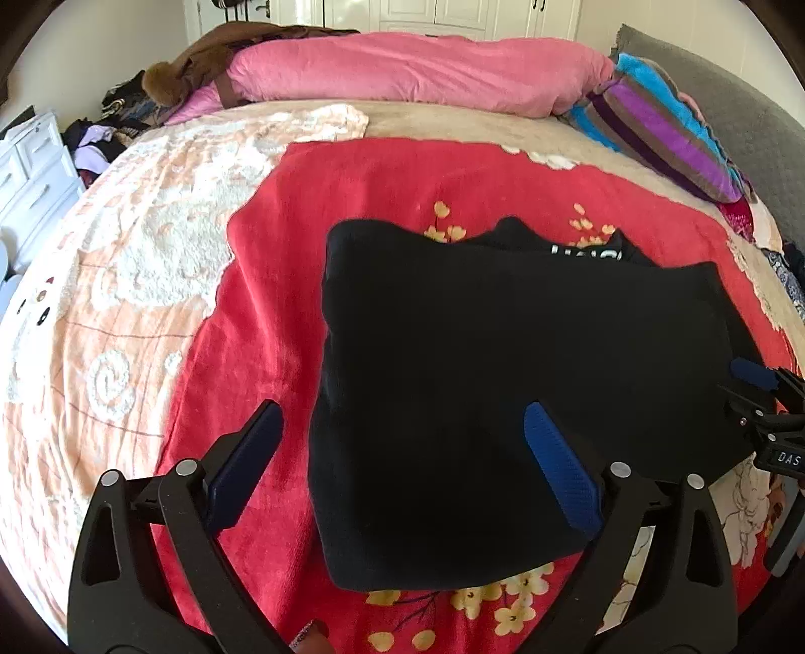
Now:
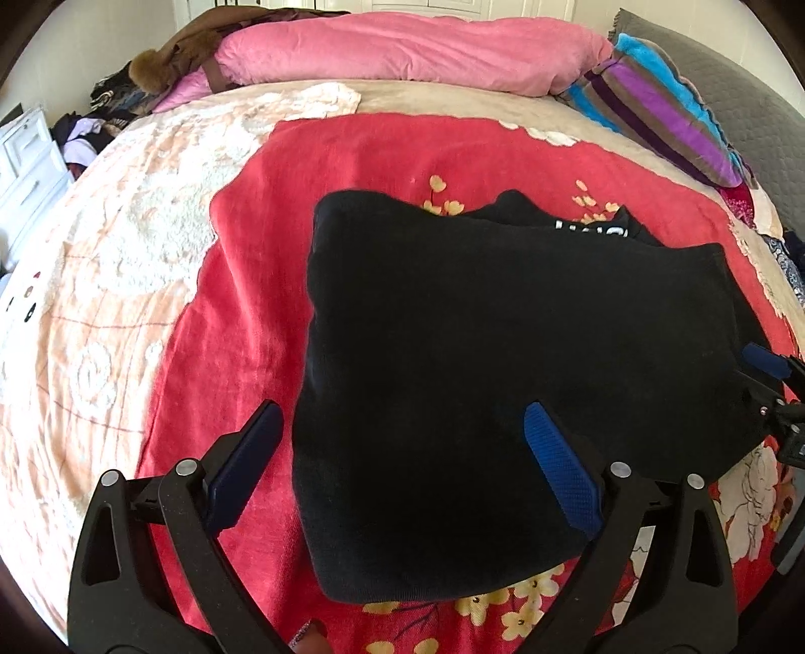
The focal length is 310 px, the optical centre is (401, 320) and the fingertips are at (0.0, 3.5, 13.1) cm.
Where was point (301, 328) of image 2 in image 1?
[315, 345]
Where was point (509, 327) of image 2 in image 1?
[505, 346]
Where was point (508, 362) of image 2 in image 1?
[503, 377]
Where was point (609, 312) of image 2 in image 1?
[599, 331]
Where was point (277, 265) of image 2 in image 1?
[293, 286]
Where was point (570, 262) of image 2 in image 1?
[566, 284]
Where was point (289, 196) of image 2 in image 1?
[302, 221]
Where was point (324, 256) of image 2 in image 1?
[337, 281]
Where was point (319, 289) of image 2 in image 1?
[332, 310]
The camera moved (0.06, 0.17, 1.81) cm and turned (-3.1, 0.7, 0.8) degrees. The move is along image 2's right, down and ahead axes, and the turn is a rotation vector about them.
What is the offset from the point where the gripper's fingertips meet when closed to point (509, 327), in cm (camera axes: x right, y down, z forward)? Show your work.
In image 1: (505, 346)
Lens distortion: small
Corrected for the turn = (505, 346) rotated by (3.1, -0.7, -0.8) degrees = (501, 328)
Parallax in x = 501 - 509 = -8 px, too small to triangulate
Depth by eye: about 14.8 cm
Right of the camera = (x - centre x) * depth / focal length = (509 - 401) * 14.8 / 310 = 5.2 cm
Down from the camera = (y - centre y) * depth / focal length = (327 - 320) * 14.8 / 310 = 0.3 cm
Offset = (right, down, depth) - fingertips = (5.2, 0.3, 14.8) - (0.0, 3.5, 13.1) = (5.2, -3.2, 1.7) cm
Between the fingers? no
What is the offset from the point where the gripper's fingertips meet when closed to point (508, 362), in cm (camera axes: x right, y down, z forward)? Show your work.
In image 1: (503, 377)
Lens distortion: small
Corrected for the turn = (503, 377) rotated by (3.1, -0.7, -0.8) degrees = (499, 358)
Parallax in x = 499 - 508 = -9 px, too small to triangulate
Depth by eye: about 13.7 cm
Right of the camera: about 5.0 cm
Down from the camera: about 1.9 cm
Offset = (right, down, depth) - fingertips = (5.0, 1.9, 13.7) - (0.0, 3.5, 13.1) = (5.0, -1.6, 0.6) cm
Between the fingers? maybe
